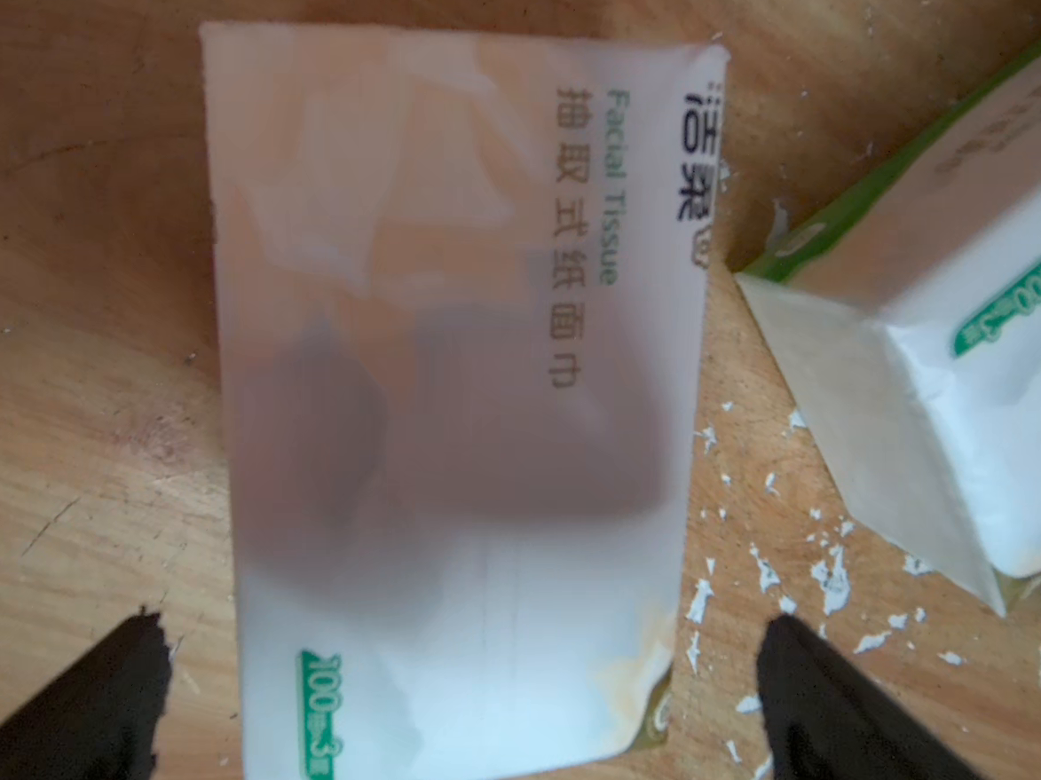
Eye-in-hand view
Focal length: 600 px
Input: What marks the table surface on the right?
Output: The wooden surface there is dotted with small, irregular white flecks.
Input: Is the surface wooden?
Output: Yes, it looks like wood.
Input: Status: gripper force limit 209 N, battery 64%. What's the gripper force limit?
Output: The gripper force limit is 209 N.
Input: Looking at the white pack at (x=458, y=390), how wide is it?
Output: 8.1 centimeters.
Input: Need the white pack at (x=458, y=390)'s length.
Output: 12.6 centimeters.
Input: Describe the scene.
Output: A white pack of facial tissues lies on a worn wooden surface, with a second, similar pack partly visible at the right. Two dark, blurry gripper fingers reach in from the lower corners.
